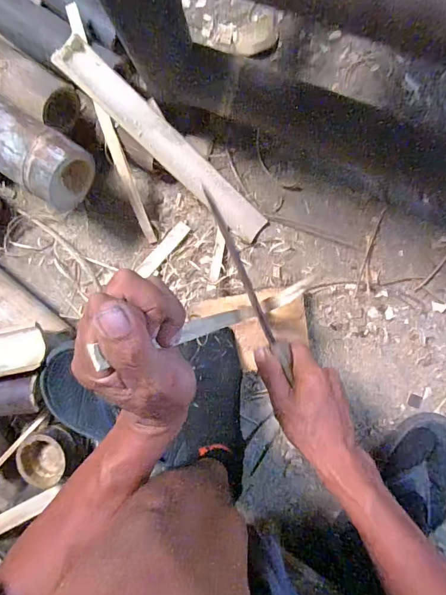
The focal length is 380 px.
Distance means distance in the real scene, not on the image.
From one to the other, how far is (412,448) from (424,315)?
0.188 meters

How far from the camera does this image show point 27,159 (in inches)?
18.21

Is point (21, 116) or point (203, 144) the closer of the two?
point (21, 116)

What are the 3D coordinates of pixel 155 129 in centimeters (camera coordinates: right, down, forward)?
(-9.3, -23.2, 52.8)

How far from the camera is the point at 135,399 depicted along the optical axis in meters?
0.235

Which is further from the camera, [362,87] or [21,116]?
[362,87]

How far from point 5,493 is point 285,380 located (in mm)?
513

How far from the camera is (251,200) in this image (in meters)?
0.575

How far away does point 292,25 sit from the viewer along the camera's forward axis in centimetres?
57.4

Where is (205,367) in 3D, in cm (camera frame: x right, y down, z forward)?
(-2.3, 9.6, 51.4)

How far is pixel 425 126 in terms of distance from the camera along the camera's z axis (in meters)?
0.546

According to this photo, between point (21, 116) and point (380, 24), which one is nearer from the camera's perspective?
point (21, 116)

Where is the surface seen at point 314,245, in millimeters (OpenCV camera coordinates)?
(139, -79, 570)

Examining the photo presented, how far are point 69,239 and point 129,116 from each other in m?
0.215

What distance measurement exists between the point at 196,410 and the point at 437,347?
35.6 cm

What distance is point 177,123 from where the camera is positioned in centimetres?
56.0

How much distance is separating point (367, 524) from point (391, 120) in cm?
51.9

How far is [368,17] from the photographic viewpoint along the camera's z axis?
1.806ft

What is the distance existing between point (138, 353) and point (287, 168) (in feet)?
1.468

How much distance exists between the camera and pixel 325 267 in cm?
56.9

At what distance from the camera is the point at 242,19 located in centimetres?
58.4
